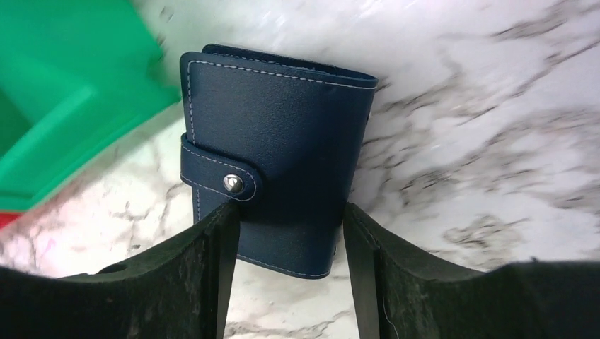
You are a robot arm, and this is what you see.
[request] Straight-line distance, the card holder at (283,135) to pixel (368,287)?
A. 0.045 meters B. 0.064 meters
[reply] B. 0.064 meters
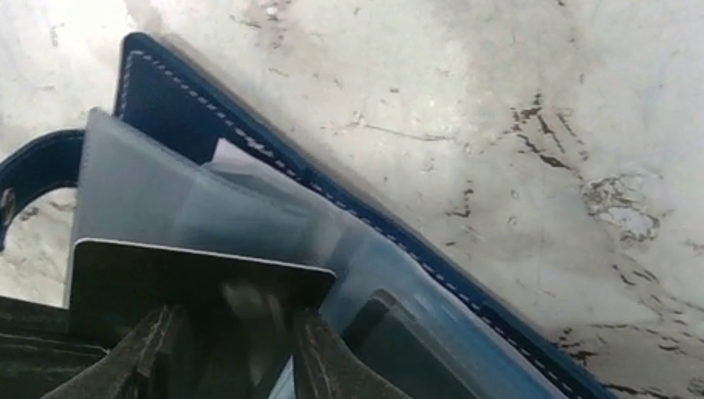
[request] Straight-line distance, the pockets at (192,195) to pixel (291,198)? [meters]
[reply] 0.022 meters
